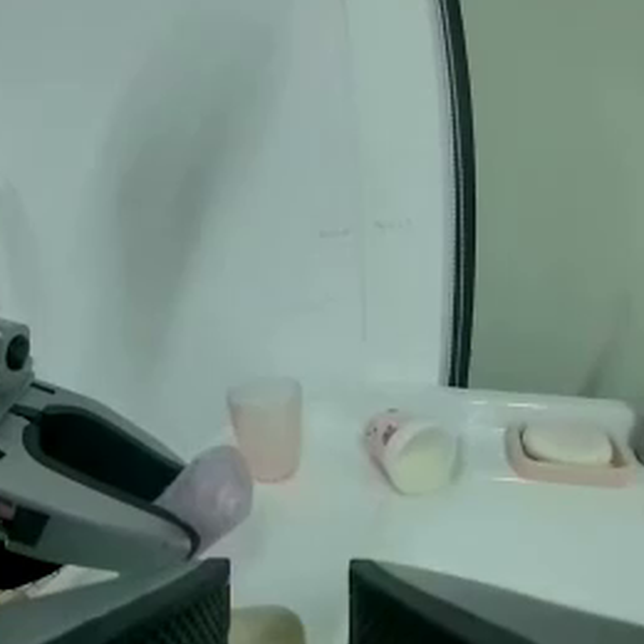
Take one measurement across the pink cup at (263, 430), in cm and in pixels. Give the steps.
Actual span ≈ 6.4 cm
Edge pixels: (236, 430), (300, 430)
Span in the image = 300 - 236 = 64 px
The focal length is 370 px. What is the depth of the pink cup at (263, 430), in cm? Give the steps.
Depth = focal length × actual span / span in the image = 370 × 6.4 / 64 = 37.0 cm
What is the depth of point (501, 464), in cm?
35.1
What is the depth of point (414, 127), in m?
0.353
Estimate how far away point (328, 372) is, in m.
0.513
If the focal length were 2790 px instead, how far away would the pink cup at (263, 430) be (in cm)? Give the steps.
Depth = focal length × actual span / span in the image = 2790 × 6.4 / 64 = 279.0 cm
